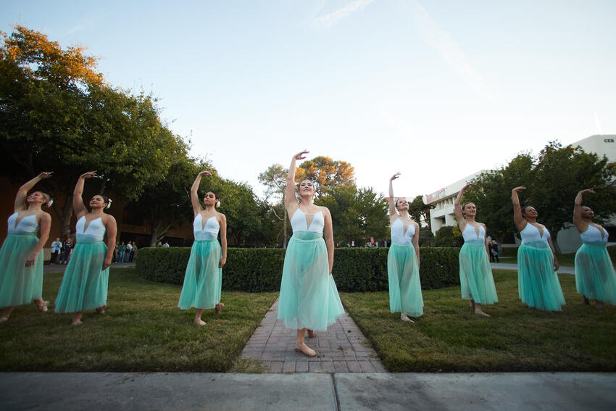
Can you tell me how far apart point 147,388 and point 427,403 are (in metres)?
2.40

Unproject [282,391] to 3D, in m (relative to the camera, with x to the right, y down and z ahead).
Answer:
(-0.23, 1.63, 2.41)

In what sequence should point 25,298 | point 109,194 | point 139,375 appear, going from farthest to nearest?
1. point 109,194
2. point 25,298
3. point 139,375

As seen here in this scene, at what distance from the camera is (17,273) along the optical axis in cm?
481

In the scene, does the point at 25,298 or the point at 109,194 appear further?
the point at 109,194

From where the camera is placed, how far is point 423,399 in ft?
7.54

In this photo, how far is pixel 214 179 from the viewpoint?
24.0m

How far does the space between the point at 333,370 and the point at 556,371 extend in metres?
2.30

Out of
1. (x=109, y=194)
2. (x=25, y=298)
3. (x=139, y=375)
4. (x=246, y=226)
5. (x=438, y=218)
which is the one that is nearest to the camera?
(x=139, y=375)

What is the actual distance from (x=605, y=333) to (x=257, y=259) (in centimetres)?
764

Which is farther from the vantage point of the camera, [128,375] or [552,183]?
[552,183]

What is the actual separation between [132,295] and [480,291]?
8.40 meters

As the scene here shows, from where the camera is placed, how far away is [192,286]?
15.8ft

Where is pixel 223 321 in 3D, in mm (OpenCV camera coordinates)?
(-1465, 2012, 4773)

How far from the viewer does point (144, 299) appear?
685 centimetres

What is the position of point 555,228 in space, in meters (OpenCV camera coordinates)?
(20.30, 1.90, 22.56)

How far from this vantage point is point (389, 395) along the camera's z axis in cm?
236

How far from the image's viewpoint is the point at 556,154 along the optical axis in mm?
23422

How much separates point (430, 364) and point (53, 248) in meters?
23.4

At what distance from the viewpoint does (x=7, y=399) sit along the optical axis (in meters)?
2.19

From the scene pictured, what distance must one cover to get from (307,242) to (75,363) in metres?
2.79

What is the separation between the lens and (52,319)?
4.77 meters

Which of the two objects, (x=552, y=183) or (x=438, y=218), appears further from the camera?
(x=438, y=218)
